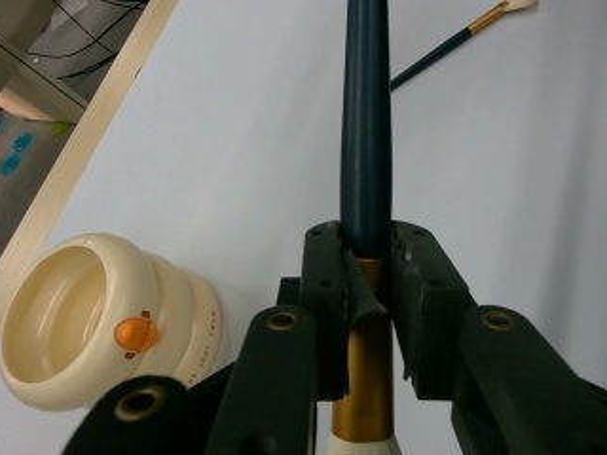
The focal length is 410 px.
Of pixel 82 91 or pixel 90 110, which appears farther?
pixel 82 91

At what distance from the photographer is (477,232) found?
25.3cm

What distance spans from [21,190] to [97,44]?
74.4 cm

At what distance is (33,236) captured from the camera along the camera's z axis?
0.48m

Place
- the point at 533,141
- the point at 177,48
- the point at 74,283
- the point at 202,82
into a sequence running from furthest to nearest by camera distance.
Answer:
the point at 177,48 → the point at 202,82 → the point at 74,283 → the point at 533,141

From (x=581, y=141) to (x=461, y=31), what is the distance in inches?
5.07

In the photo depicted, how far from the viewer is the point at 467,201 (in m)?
0.26

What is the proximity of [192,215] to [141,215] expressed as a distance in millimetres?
60

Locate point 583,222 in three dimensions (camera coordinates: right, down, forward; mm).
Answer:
(164, -3, 229)

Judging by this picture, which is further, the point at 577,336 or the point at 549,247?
the point at 549,247

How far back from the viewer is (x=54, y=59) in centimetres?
206.7

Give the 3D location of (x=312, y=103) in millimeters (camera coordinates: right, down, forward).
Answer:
(8, -108, 357)

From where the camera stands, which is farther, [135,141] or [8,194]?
[8,194]

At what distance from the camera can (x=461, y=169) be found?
0.27 metres

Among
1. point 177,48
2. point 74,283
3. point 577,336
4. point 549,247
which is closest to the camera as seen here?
point 577,336

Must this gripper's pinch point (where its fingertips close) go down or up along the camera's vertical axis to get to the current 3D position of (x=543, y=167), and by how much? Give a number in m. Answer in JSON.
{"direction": "up", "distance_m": 0.045}

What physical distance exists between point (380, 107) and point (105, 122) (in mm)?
502

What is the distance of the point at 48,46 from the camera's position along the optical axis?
7.063 ft

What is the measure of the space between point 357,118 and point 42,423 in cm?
38.0

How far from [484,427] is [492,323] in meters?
0.02

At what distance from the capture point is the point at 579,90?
260 mm

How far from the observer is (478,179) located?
26.6cm

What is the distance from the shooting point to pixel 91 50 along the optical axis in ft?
6.42

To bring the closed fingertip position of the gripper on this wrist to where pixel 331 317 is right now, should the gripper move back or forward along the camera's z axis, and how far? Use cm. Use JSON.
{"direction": "back", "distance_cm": 4.2}

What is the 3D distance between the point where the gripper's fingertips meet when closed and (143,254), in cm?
18.2

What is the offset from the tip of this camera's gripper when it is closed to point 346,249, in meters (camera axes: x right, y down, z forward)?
(-0.008, -0.003, -0.027)

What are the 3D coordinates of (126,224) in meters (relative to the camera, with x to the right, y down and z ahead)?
(-0.164, -0.003, 0.394)
